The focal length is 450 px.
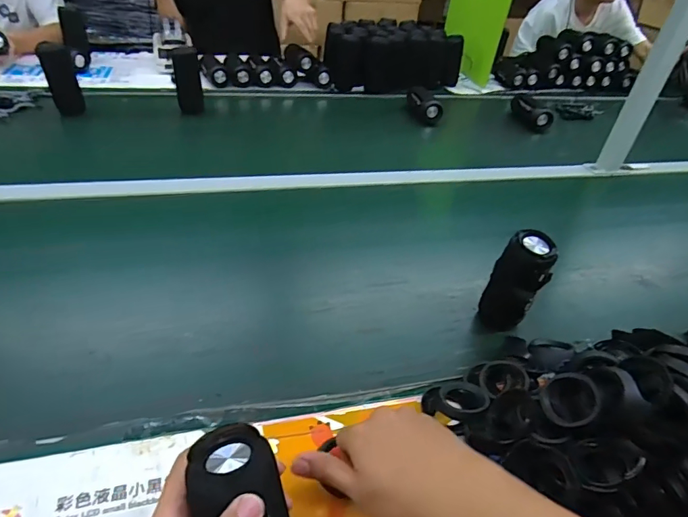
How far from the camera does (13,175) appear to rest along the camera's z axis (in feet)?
3.617

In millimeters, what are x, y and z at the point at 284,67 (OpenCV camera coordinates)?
(-184, -594, 1387)

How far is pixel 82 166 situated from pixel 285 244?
2.020ft

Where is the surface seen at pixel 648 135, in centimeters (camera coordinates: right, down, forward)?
(128.2, -51.9, 187.9)

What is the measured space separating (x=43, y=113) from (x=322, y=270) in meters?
0.822

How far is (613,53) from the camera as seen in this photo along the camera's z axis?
163.0cm

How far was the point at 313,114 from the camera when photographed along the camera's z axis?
1.484 meters

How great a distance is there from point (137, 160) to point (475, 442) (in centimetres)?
121.4

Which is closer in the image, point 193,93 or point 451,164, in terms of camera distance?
point 193,93

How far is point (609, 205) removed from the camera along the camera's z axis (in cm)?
107.5

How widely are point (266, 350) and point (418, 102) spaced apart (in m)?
0.812

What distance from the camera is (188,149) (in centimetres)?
137.8

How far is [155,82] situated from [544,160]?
3.927ft

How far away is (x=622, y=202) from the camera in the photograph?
41.43 inches

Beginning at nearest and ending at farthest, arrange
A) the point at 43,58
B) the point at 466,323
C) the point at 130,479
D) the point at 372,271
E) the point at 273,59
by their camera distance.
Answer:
the point at 130,479, the point at 466,323, the point at 372,271, the point at 43,58, the point at 273,59

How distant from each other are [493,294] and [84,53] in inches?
55.51

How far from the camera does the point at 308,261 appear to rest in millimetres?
1056

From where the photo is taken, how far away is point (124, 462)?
454 mm

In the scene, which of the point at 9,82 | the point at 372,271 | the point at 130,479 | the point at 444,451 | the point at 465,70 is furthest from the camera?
the point at 465,70

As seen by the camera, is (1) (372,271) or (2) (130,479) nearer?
(2) (130,479)

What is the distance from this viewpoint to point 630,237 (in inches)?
41.32

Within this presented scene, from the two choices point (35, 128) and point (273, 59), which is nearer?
point (35, 128)

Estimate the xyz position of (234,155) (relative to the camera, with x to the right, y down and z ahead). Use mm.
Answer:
(-358, -336, 1456)
